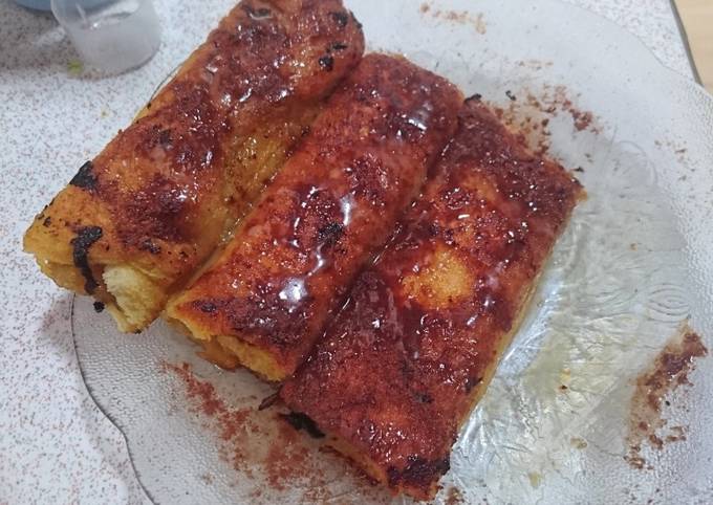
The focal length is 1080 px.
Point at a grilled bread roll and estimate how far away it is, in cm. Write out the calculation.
Pixel: (435, 309)
Opposite edges: (353, 460), (520, 143)
Size in the image = √((520 − 353)² + (460 − 143)²) = 358 px
Physical size ≈ 10.5 cm
Depth = focal length × physical size / size in the image = 1080 × 10.5 / 358 = 31.7 cm
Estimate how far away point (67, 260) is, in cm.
30.9
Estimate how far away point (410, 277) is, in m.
0.319
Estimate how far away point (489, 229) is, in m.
0.328
